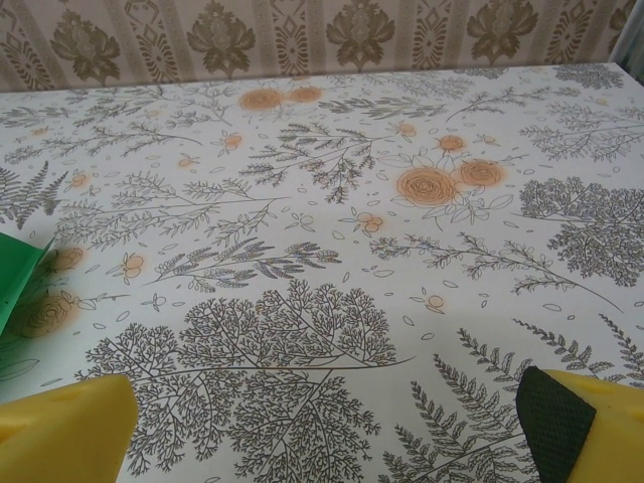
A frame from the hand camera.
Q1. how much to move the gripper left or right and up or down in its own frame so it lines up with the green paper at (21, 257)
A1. left by 17.3cm, down by 3.0cm

